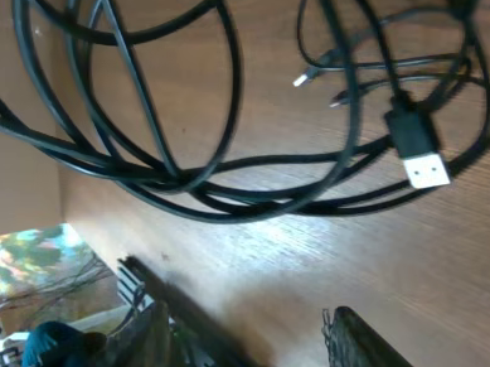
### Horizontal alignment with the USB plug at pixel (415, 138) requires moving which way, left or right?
Right, judging by the image.

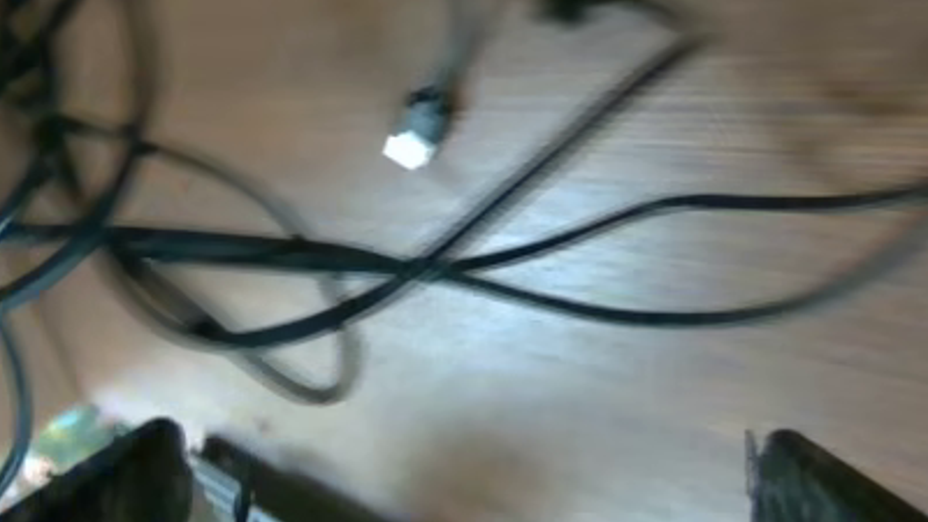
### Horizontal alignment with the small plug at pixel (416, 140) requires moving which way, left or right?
Left, judging by the image.

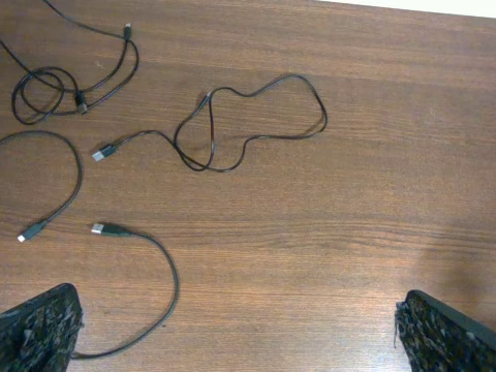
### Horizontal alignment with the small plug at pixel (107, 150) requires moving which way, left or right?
Left, judging by the image.

